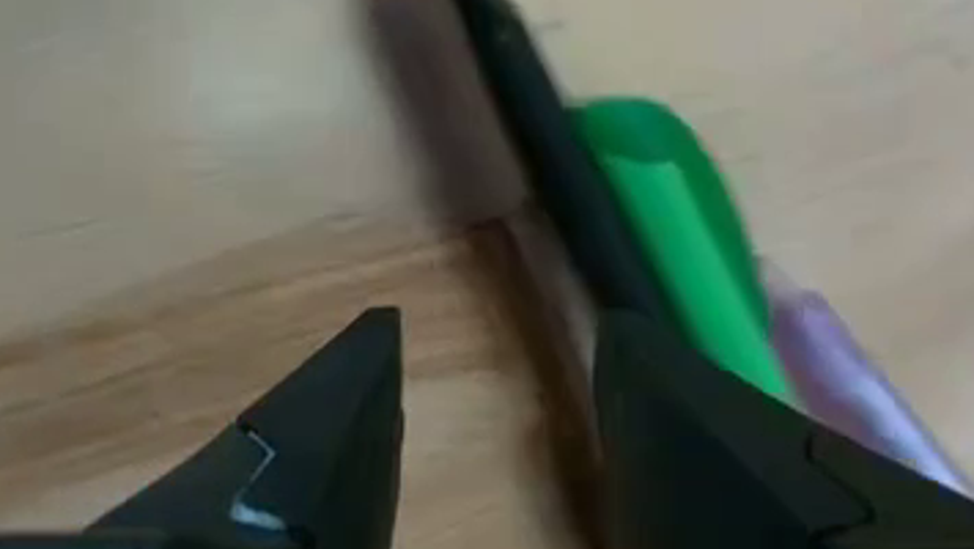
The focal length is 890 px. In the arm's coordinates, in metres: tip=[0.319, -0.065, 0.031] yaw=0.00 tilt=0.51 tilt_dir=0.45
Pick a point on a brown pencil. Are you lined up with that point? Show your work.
Brown pencil: pixel (456, 130)
Going straight down, the gripper lands at: (376, 281)
Offset right in the image: about 0.011 m
Offset up in the image: about 0.025 m
Image right, in the arm's axes = (cos(yaw), sin(yaw)) = (cos(0.00), sin(0.00)) = (1.000, 0.000)
Image up, in the arm's axes = (-sin(yaw), cos(yaw)) = (0.000, 1.000)
Move = offset right * image right + offset up * image up = 0.011 * (1.000, 0.000) + 0.025 * (0.000, 1.000) = (0.011, 0.025) m
Target = tip + move = (0.319, -0.065) + (0.011, 0.025) = (0.330, -0.040) m
Distance to move = sqrt(0.011^2 + 0.025^2) = 0.027 m
Lined up (within 0.02 m)? 0.027 >= 0.02, so no
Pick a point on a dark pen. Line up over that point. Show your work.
Dark pen: pixel (536, 141)
Going straight down, the gripper lands at: (376, 281)
Offset right in the image: about 0.021 m
Offset up in the image: about 0.023 m
Image right, in the arm's axes = (cos(yaw), sin(yaw)) = (cos(0.00), sin(0.00)) = (1.000, 0.000)
Image up, in the arm's axes = (-sin(yaw), cos(yaw)) = (0.000, 1.000)
Move = offset right * image right + offset up * image up = 0.021 * (1.000, 0.000) + 0.023 * (0.000, 1.000) = (0.021, 0.023) m
Target = tip + move = (0.319, -0.065) + (0.021, 0.023) = (0.340, -0.042) m
Distance to move = sqrt(0.021^2 + 0.023^2) = 0.031 m
Lined up already (within 0.02 m)? 0.031 >= 0.02, so no
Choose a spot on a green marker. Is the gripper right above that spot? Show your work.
Green marker: pixel (673, 237)
Going straight down, the gripper lands at: (376, 281)
Offset right in the image: about 0.044 m
Offset up in the image: about 0.007 m
Image right, in the arm's axes = (cos(yaw), sin(yaw)) = (cos(0.00), sin(0.00)) = (1.000, 0.000)
Image up, in the arm's axes = (-sin(yaw), cos(yaw)) = (0.000, 1.000)
Move = offset right * image right + offset up * image up = 0.044 * (1.000, 0.000) + 0.007 * (0.000, 1.000) = (0.044, 0.007) m
Target = tip + move = (0.319, -0.065) + (0.044, 0.007) = (0.363, -0.058) m
Distance to move = sqrt(0.044^2 + 0.007^2) = 0.045 m
Lined up (within 0.02 m)? 0.045 >= 0.02, so no
